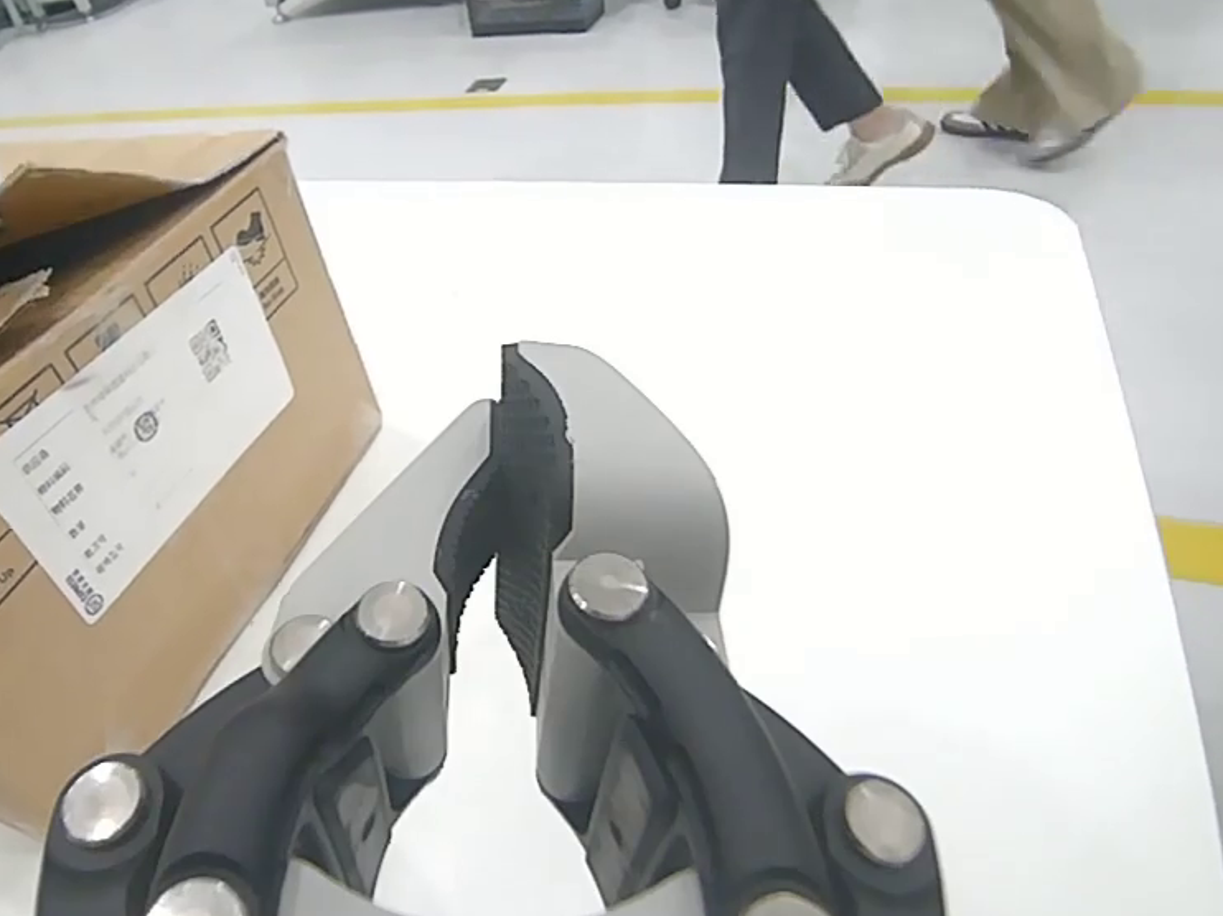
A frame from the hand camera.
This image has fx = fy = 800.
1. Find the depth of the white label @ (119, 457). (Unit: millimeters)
Approximately 272 mm.
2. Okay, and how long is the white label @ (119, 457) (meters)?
I make the white label @ (119, 457) about 0.124 m.
